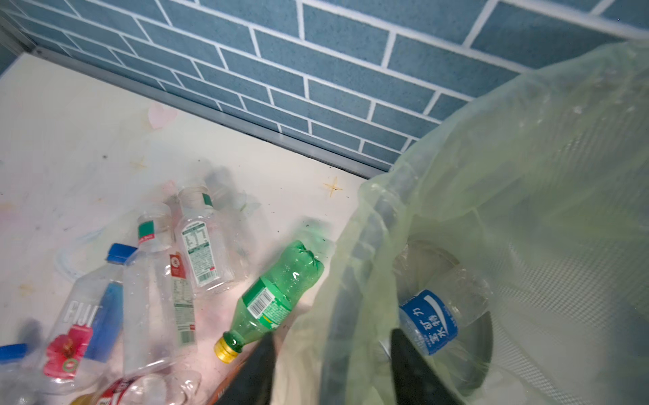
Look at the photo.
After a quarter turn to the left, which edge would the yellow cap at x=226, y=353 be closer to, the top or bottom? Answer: Bottom.
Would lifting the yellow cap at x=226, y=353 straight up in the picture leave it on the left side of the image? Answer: Yes.
